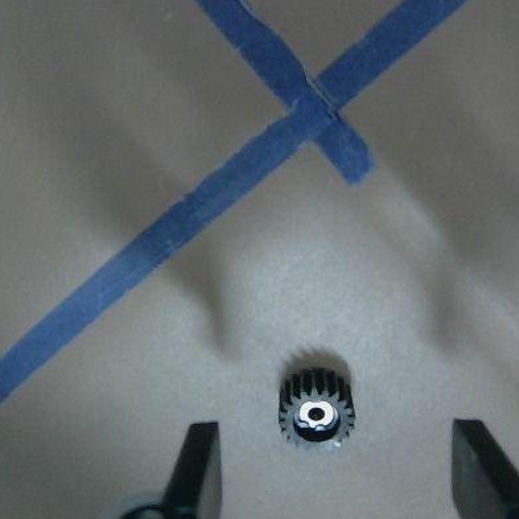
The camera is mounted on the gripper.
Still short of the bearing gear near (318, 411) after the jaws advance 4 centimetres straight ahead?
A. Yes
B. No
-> B. No
